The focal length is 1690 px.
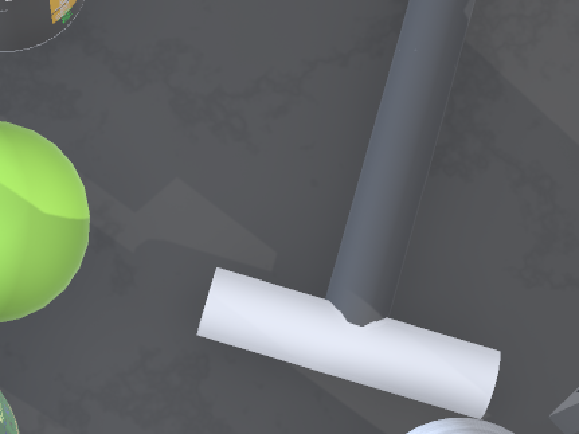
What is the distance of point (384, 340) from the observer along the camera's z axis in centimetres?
62.2

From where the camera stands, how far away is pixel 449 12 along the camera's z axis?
0.654m

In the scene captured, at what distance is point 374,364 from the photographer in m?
0.621

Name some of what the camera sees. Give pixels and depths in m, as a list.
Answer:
- hammer [387, 203]: 0.634 m

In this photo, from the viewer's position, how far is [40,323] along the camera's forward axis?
0.638 m

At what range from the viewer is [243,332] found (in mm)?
621

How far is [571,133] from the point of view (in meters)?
0.674

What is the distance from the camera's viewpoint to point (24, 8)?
61.4cm

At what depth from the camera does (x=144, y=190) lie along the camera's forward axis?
65.3 centimetres
